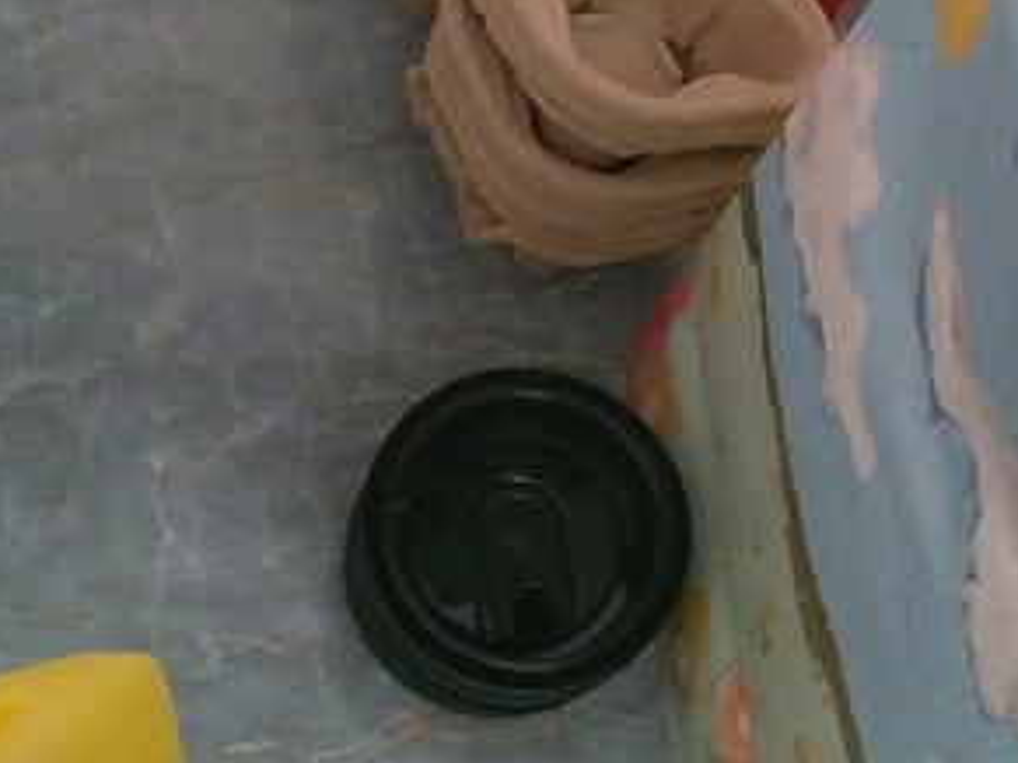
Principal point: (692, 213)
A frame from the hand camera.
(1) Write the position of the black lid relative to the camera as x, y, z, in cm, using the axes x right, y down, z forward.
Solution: (-4.8, 8.4, 38.4)
